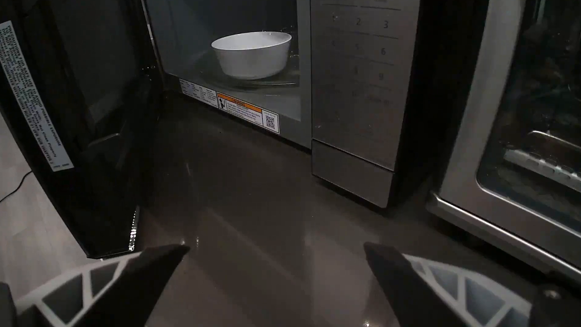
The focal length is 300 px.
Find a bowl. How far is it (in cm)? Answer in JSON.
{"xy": [251, 53], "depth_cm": 38.8}
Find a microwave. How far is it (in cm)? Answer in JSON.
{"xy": [350, 0], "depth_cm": 19.2}
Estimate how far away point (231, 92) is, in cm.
42.9
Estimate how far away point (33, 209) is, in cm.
172.9
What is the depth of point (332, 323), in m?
0.196
